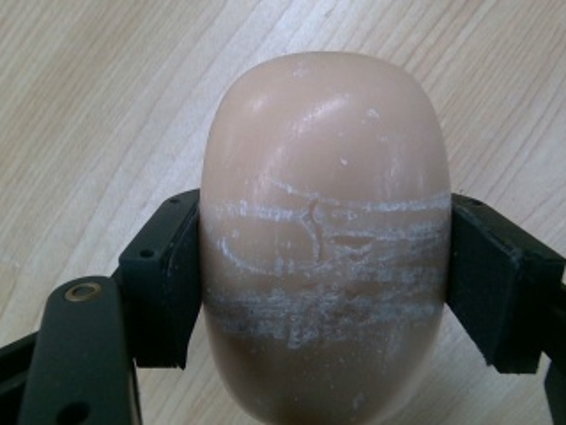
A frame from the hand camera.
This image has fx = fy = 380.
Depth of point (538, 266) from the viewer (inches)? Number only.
2.5
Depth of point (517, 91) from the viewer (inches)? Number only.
5.3
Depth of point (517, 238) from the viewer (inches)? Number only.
2.7
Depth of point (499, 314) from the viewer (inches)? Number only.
2.7
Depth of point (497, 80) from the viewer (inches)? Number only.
5.3
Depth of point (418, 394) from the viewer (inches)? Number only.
5.9
